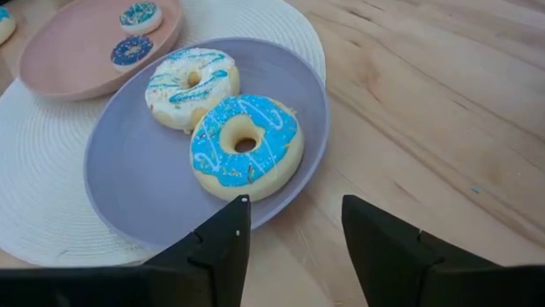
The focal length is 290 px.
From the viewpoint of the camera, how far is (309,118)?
0.723ft

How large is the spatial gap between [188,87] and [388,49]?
0.605 ft

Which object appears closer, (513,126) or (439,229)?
(439,229)

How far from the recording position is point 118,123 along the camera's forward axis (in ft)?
0.838

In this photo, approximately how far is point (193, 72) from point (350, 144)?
0.144 meters

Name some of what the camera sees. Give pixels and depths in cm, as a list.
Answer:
- purple plate (127, 172): 23.2 cm

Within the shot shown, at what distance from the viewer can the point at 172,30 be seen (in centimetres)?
29.8

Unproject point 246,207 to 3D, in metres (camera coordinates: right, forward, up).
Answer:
(-0.009, 0.095, -0.018)

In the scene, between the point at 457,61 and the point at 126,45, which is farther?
the point at 126,45

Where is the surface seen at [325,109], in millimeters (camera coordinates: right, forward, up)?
(38, 207, 31)

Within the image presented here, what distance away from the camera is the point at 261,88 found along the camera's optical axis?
0.255 meters

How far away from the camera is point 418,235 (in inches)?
2.85

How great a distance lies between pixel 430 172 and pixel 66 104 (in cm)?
35.0

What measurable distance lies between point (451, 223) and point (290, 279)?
0.349 feet

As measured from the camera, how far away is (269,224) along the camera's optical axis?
199 mm

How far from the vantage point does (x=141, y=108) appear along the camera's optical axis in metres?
0.266

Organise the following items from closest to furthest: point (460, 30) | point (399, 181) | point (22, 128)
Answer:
1. point (399, 181)
2. point (460, 30)
3. point (22, 128)

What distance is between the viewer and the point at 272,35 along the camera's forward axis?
0.988 ft
